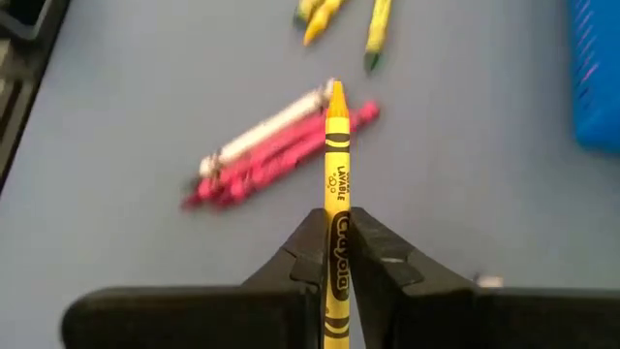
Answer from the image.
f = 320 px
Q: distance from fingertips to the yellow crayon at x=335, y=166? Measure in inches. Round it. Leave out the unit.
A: 1
